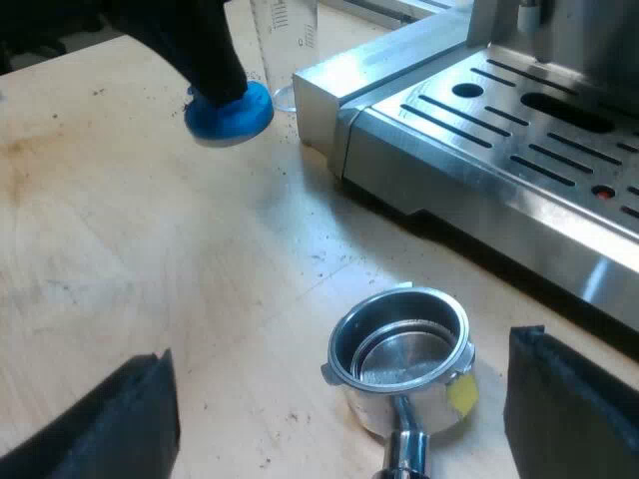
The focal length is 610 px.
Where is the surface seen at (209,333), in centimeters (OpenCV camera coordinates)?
(-6.1, 4.3, 31.4)

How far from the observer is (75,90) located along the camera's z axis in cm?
53.3

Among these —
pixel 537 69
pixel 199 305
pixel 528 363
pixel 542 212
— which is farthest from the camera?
pixel 537 69

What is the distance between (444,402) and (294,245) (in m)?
0.154

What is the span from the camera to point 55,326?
324mm

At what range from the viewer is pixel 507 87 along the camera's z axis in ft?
1.218

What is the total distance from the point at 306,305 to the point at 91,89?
332 mm

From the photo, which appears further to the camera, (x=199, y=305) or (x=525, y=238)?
(x=199, y=305)

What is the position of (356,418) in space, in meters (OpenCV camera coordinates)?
(0.013, 0.074, 0.270)

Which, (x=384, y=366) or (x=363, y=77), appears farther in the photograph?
(x=363, y=77)

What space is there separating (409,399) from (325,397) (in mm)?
59

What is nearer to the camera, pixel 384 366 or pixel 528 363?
pixel 528 363

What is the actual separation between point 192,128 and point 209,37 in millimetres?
58

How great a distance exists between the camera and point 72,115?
0.499 metres

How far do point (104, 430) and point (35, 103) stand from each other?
512 mm

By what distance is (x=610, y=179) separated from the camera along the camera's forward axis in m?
0.297

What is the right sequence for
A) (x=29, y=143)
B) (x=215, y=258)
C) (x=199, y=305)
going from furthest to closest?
(x=29, y=143)
(x=215, y=258)
(x=199, y=305)

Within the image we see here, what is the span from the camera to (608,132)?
0.339 meters

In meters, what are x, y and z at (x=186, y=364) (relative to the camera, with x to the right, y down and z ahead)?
(-0.070, 0.056, 0.299)

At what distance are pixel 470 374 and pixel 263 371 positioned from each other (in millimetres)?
102

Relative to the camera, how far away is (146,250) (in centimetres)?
36.6

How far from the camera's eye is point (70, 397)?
0.290 metres

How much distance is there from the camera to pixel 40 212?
40.3 cm
